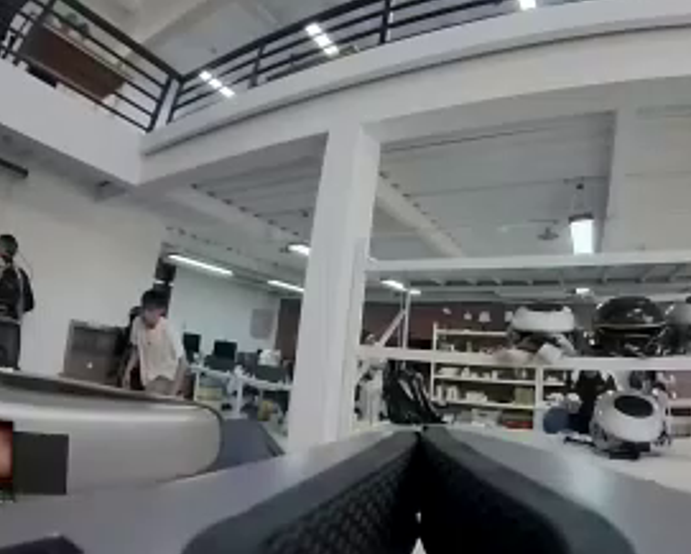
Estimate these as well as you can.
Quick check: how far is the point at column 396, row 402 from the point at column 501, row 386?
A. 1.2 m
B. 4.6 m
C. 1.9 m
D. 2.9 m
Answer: B. 4.6 m
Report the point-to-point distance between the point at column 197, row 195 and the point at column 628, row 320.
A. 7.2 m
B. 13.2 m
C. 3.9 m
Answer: C. 3.9 m
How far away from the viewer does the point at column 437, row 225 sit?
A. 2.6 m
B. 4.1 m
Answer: B. 4.1 m
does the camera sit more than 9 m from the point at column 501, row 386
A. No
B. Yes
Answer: A. No
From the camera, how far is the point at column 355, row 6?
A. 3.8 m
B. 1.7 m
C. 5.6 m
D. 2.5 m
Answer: D. 2.5 m
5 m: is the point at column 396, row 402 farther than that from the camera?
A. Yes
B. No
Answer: B. No
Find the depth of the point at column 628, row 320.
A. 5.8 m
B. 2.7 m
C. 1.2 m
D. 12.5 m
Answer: C. 1.2 m
